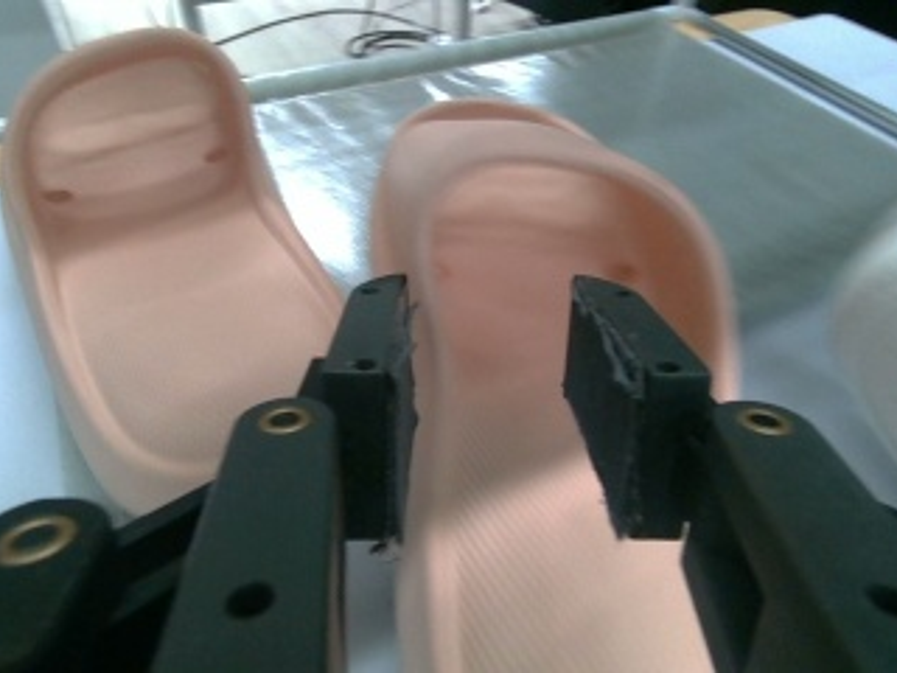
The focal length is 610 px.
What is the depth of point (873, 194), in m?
0.307
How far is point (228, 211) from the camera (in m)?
0.227
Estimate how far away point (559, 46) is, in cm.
40.6
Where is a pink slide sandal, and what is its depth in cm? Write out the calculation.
Pixel: (186, 295)
Opposite edges: (34, 316), (277, 202)
Apparent span = sqrt((277 - 34)**2 + (316 - 202)**2) = 268 px
Actual span ~ 8.6 cm
Depth = focal length * actual span / apparent span = 610 * 8.6 / 268 = 19.6 cm
